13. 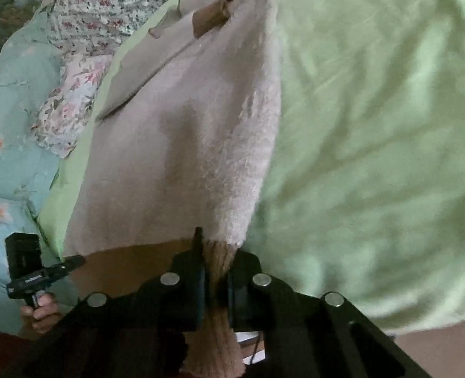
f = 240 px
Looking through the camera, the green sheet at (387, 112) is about nine centimetres away.
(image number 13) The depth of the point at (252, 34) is nineteen centimetres.
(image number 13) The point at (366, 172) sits nine centimetres from the camera.
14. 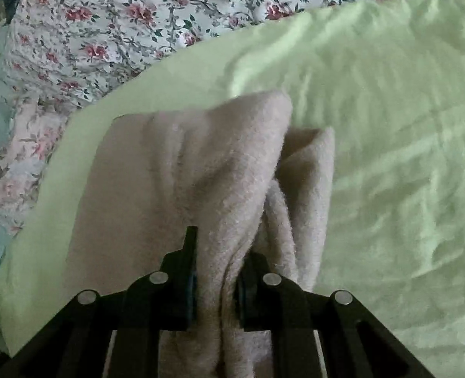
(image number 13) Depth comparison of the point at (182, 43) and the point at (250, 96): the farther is the point at (182, 43).
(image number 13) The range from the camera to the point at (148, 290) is seven centimetres.
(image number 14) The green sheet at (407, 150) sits thirteen centimetres from the camera.
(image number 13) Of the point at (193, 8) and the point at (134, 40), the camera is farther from the point at (134, 40).
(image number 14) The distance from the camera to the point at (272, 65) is twenty-three centimetres.
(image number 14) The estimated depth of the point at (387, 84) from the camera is sixteen centimetres.
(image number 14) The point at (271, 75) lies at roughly twenty-three centimetres from the camera.
